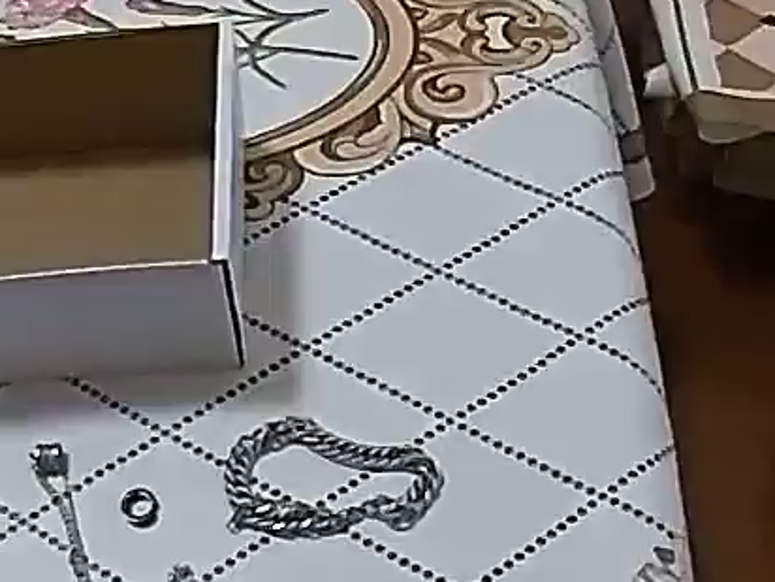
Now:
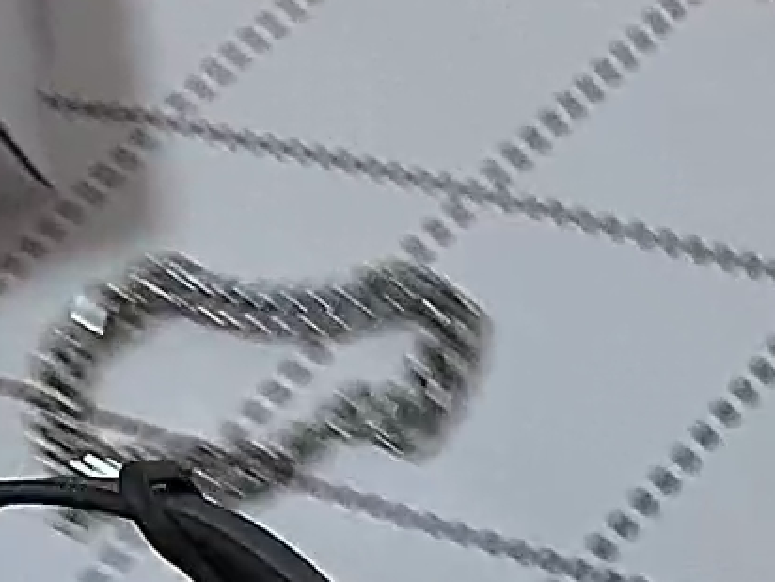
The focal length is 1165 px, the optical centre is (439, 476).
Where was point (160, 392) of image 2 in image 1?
[290, 478]
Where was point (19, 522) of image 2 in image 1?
[210, 523]
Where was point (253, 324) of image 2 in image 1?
[339, 458]
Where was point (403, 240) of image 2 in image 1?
[415, 436]
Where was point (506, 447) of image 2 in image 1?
[442, 535]
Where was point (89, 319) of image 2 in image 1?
[264, 439]
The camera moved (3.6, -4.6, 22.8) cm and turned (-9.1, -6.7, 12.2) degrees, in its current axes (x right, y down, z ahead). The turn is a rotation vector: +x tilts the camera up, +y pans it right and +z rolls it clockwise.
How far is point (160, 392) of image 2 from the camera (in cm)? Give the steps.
Same point in image 1: (290, 478)
Lens distortion: small
With the camera's turn undone = (290, 478) rotated by (9.1, 6.7, -12.2) degrees = (410, 311)
Disparity in x = 410 - 160 = 250 px
Pixels from centre = 410 - 439 = -29 px
Depth = (focal length · move right - pixels from centre · move ahead) / disparity = (1165 · 3.6 - (-29) · 22.8) / 250 = (4194 - (-661.2)) / 250 = 4855.2 / 250 = 19.4 cm
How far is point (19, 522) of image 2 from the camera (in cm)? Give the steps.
Same point in image 1: (210, 523)
Lens distortion: too large to triangulate
Depth ≈ 19.4 cm
